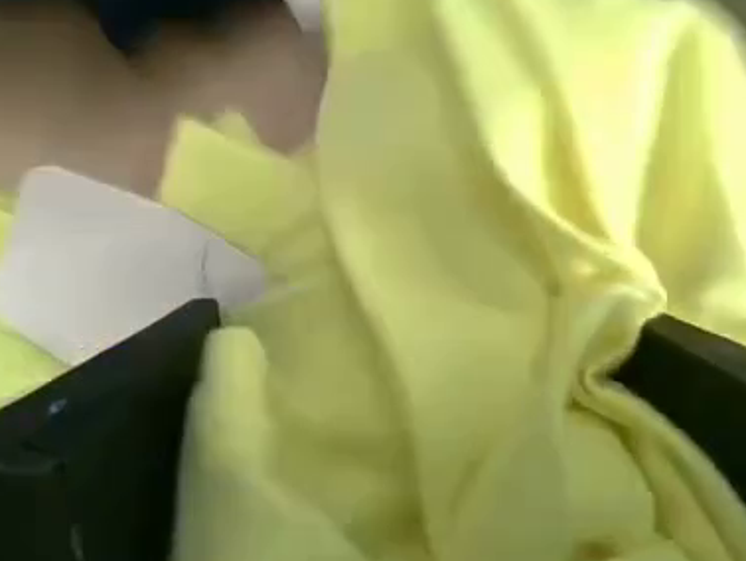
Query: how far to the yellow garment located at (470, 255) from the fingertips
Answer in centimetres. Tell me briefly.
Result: The gap between the jaw tips and the yellow garment located at (470, 255) is about 1.9cm.
